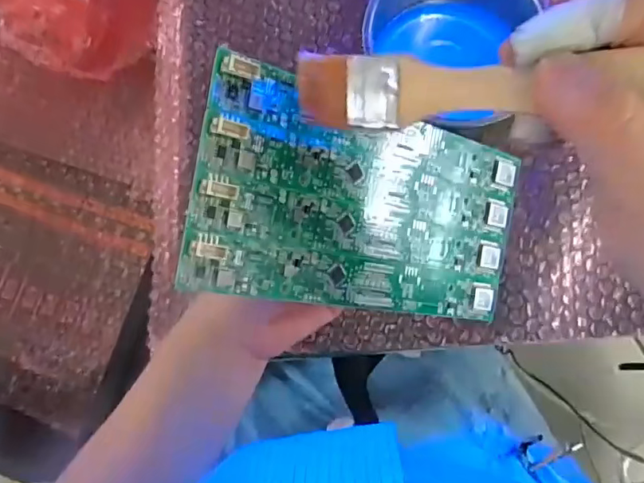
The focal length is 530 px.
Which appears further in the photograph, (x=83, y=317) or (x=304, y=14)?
(x=83, y=317)

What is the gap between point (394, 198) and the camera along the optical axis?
27.8 centimetres

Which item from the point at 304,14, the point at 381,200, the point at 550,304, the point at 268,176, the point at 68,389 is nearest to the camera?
the point at 268,176

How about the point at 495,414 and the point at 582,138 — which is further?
the point at 495,414

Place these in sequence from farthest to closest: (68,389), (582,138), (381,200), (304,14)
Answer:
(68,389)
(304,14)
(381,200)
(582,138)

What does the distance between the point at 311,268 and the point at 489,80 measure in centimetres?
11.7

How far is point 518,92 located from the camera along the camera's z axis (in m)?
0.180

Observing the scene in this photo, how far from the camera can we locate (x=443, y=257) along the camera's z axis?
303 mm

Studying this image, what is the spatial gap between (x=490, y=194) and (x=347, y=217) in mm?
106

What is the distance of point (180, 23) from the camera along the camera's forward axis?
1.440 ft

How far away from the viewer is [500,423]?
1.388 feet

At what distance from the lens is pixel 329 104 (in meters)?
0.226

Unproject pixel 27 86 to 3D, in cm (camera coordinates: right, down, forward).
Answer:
(-34.8, -18.3, 62.6)

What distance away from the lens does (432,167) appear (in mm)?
292

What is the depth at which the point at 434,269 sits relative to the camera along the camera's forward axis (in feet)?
0.984

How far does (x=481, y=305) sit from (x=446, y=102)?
16.1 centimetres

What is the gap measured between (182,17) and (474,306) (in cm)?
32.6

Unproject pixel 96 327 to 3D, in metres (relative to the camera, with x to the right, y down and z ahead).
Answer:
(-0.247, 0.093, 0.578)

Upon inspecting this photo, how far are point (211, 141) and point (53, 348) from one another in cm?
46.3

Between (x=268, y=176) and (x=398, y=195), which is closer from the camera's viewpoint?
(x=268, y=176)

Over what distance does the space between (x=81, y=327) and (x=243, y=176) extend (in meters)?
0.435

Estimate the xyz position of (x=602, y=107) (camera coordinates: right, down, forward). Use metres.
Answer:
(0.085, -0.040, 0.160)

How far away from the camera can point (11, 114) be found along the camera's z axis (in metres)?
0.625
